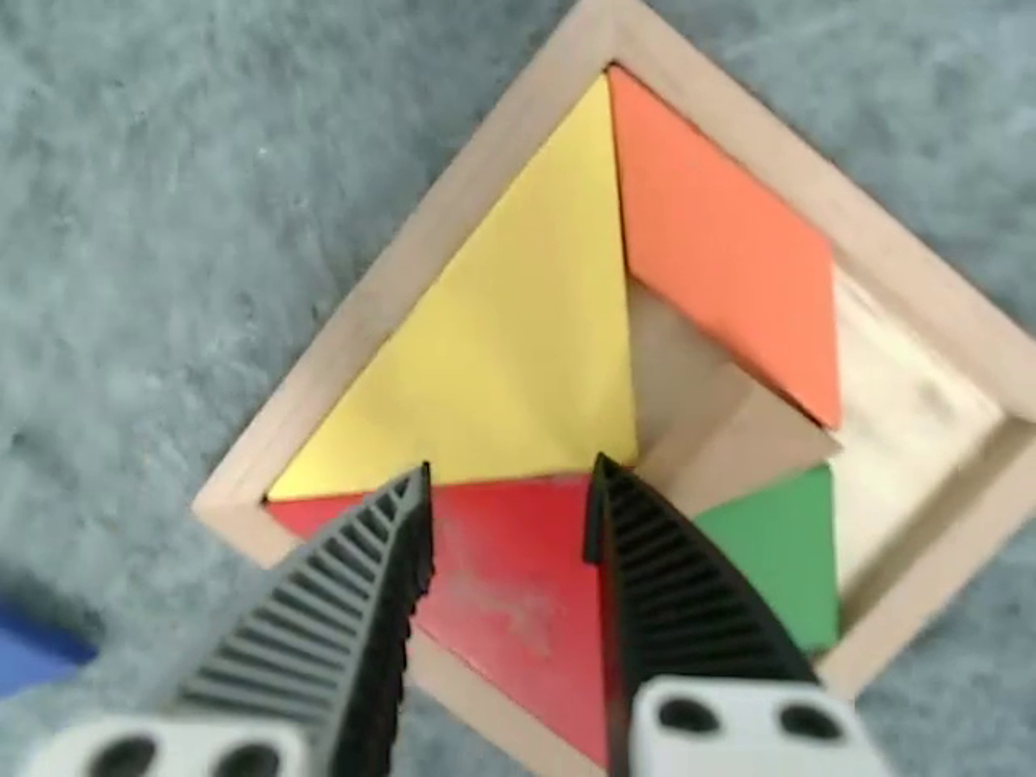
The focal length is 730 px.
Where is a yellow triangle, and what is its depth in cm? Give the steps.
Location: (502, 358)
Endpoints: (432, 284), (635, 445)
Size in pixels = sqrt((635 - 432)^2 + (445 - 284)^2) = 259 px
Actual size: about 4.6 cm
Distance from the camera = focal length * actual size / size in pixels = 730 * 4.6 / 259 = 13.0 cm
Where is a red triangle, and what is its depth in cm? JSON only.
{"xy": [502, 599], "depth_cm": 13.8}
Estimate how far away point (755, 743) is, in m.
0.070
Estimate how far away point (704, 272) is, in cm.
12.6
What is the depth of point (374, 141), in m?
0.126
